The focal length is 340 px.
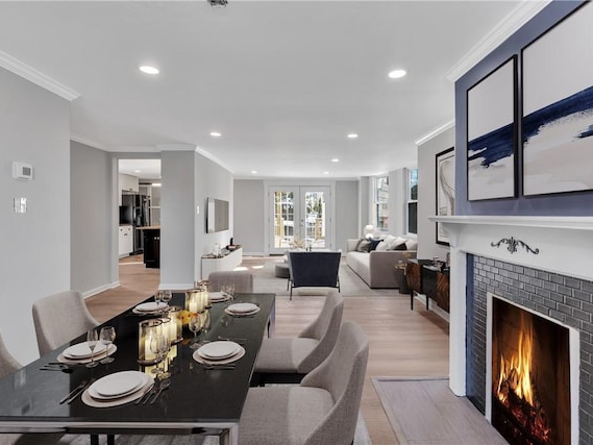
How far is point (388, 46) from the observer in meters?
2.27

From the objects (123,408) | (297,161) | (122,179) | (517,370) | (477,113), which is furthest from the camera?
(122,179)

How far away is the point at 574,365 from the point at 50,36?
3392 millimetres

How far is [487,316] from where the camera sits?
224 cm

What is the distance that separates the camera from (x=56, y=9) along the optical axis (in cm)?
191

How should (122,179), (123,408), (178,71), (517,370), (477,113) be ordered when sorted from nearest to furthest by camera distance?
(123,408)
(517,370)
(477,113)
(178,71)
(122,179)

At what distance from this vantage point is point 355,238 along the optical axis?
10.7 meters

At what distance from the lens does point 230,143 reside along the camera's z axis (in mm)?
5503

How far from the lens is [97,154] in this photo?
5.78 meters

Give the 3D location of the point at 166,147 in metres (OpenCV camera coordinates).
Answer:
(-2.17, -1.25, 5.78)

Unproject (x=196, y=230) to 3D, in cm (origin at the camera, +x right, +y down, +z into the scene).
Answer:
(-172, 14, 595)

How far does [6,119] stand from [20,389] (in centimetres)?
223

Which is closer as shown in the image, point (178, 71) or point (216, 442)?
point (216, 442)

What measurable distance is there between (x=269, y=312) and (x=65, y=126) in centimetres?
267

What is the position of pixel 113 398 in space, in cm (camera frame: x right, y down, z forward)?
(-63, 61, 120)

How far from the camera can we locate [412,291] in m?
4.78

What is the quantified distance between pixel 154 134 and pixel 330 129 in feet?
8.34

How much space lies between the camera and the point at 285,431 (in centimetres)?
139

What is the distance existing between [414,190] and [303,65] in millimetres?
5427

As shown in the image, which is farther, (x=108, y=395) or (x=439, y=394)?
(x=439, y=394)

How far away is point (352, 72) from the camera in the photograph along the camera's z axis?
2690 mm

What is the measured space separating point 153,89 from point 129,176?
8.34 m

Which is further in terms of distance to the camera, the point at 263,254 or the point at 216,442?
the point at 263,254
